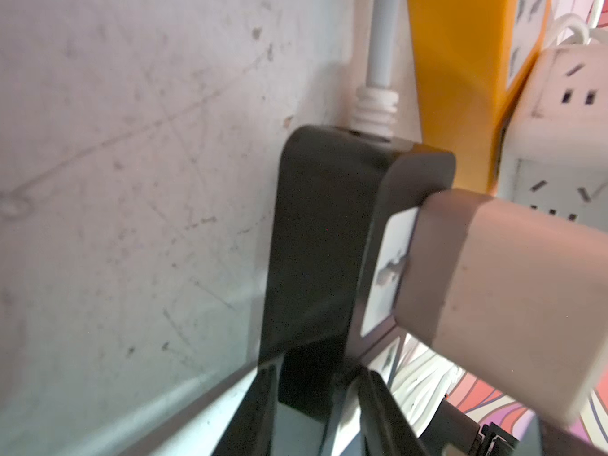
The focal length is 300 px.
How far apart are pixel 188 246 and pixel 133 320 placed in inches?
0.72

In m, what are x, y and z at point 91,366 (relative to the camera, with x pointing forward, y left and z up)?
(0.064, 0.043, -0.026)

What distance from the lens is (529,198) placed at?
11.7cm

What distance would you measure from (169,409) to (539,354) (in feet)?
0.30

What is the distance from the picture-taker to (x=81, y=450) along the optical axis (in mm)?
69

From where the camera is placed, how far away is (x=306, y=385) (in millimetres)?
89

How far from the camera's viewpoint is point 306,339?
85 mm

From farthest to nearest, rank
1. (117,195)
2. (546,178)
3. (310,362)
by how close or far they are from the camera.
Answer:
(546,178), (310,362), (117,195)

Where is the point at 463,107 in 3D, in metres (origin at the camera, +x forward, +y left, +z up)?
(0.111, -0.061, 0.043)

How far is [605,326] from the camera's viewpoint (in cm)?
5.9

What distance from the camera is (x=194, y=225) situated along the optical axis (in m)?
0.07

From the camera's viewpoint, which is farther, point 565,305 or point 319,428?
point 319,428

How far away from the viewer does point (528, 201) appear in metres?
0.12

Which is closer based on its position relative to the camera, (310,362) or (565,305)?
(565,305)

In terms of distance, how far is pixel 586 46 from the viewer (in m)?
0.11

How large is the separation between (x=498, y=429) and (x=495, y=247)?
12.74 inches

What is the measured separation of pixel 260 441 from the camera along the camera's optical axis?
0.07 meters

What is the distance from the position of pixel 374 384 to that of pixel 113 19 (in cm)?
9.5

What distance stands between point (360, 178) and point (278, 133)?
2.5cm

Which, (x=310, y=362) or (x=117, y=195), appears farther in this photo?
(x=310, y=362)

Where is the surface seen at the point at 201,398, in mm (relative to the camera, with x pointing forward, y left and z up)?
(92, 30, -47)

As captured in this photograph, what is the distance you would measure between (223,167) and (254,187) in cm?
1.1

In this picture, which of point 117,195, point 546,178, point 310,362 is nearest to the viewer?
point 117,195
